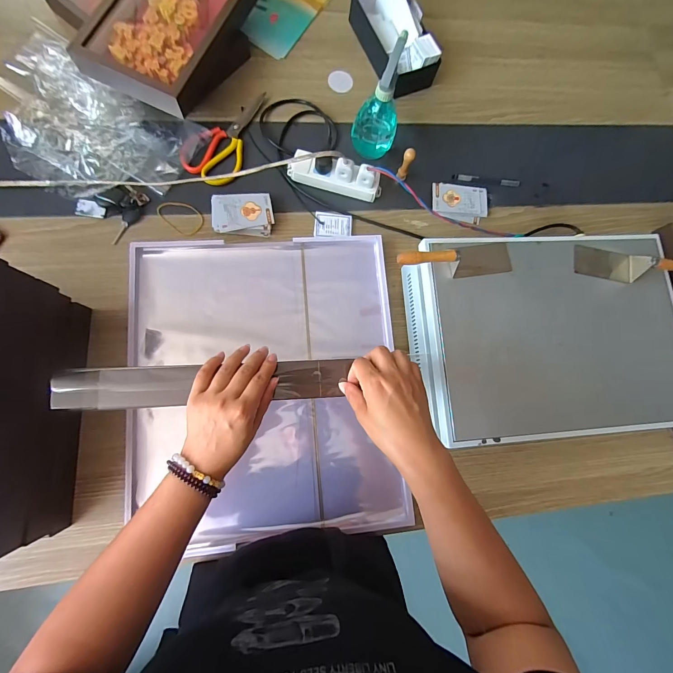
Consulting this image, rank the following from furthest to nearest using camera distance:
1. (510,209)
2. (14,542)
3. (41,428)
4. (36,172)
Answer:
(510,209) → (36,172) → (41,428) → (14,542)

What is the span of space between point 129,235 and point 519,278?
26.75 inches

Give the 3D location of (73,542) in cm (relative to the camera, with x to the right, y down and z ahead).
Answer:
(-40.8, 32.0, 51.3)

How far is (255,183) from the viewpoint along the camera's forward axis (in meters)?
0.637

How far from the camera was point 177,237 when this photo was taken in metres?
0.610

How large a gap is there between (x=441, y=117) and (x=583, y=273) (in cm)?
44.2

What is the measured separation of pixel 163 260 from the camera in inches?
23.14

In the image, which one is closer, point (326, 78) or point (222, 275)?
point (222, 275)

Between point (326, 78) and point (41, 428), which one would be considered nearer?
point (41, 428)

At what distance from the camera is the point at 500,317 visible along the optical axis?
51.2 cm

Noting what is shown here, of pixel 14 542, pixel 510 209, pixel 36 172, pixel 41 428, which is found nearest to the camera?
pixel 14 542

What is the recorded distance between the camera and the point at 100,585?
287 mm

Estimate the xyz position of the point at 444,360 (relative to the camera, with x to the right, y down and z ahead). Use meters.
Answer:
(0.161, 0.035, 0.490)

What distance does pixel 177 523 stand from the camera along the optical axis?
32.0cm

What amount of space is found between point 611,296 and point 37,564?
38.70 inches

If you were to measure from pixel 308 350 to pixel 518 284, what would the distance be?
0.363 meters

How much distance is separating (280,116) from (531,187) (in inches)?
21.53

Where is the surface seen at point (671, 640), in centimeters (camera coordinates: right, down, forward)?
(140.8, 127.7, 138.8)

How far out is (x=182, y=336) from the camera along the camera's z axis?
1.912 feet

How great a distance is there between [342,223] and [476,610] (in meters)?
0.597

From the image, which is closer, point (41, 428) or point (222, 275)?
point (41, 428)

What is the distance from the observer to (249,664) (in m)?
0.218

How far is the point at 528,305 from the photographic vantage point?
0.519 metres
